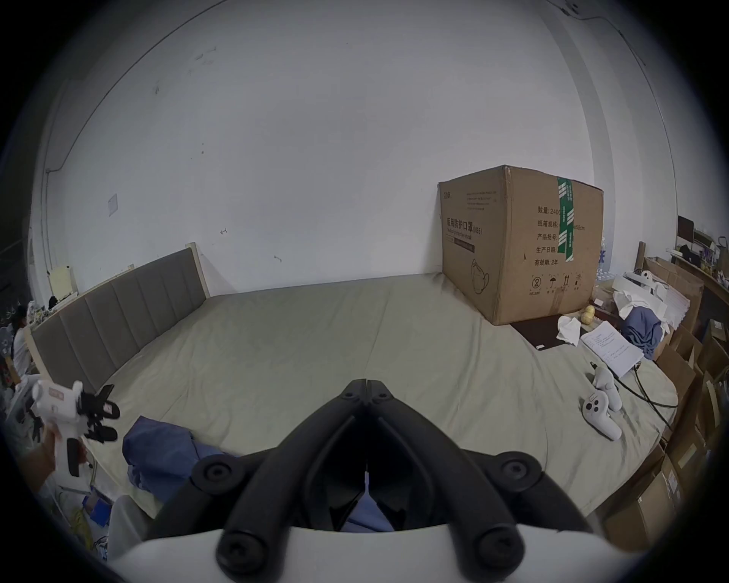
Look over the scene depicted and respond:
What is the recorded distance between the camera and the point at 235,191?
1.014m

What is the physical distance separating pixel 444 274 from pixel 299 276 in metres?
0.822

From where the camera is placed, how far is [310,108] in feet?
2.791

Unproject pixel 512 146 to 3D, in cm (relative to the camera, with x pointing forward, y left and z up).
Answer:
(88.6, -87.7, 86.0)

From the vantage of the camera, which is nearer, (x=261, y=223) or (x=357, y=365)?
(x=357, y=365)

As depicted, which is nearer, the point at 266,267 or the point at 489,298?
the point at 489,298

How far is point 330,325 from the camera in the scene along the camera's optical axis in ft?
2.407

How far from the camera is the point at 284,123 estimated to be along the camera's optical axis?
88.0 centimetres

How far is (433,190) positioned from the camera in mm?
1030

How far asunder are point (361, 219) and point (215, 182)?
924 mm

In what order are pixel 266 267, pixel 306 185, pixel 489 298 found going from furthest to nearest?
pixel 266 267 → pixel 306 185 → pixel 489 298

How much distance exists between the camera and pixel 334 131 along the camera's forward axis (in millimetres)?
910

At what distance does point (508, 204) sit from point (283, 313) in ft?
2.939

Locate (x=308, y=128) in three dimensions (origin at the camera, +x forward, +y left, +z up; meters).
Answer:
(0.899, 0.294, 0.858)

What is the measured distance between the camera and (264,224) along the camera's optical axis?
1.096 meters

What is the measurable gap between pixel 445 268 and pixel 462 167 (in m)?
0.580

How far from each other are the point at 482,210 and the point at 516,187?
17.2 centimetres

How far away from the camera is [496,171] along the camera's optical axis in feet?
1.597

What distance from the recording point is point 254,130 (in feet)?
2.893

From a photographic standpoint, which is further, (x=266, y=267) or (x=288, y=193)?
(x=266, y=267)

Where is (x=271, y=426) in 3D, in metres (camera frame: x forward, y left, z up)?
(0.359, 0.189, -0.275)

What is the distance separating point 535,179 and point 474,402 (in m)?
0.621

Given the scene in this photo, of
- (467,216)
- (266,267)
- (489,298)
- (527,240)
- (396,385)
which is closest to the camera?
(396,385)
